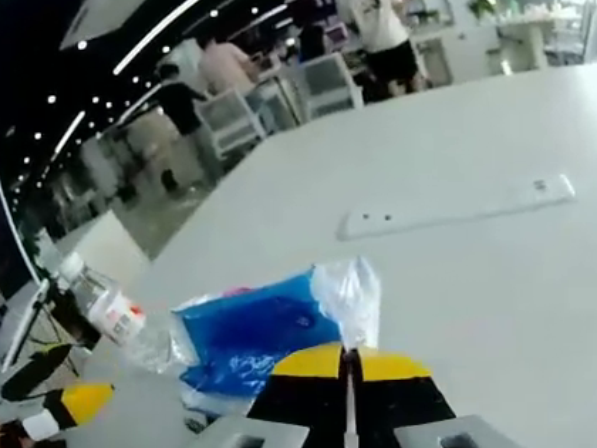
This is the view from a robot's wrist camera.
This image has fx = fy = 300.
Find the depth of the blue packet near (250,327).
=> about 6.1 in
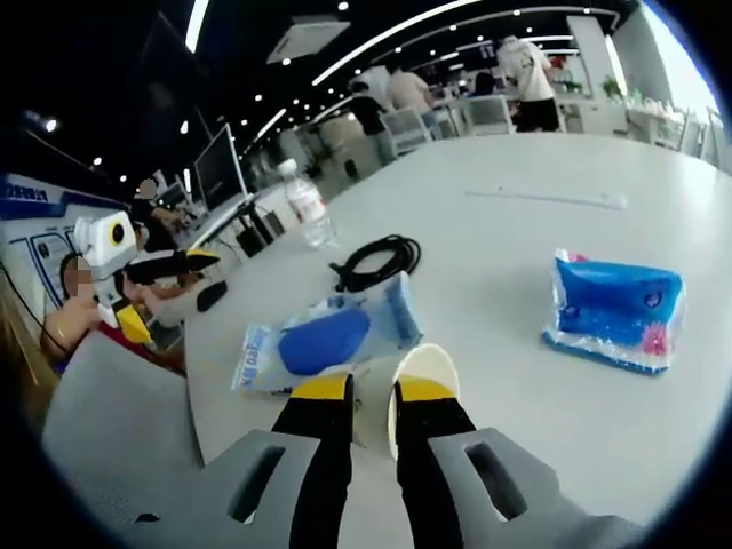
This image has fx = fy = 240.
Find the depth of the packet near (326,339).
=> about 9.4 in
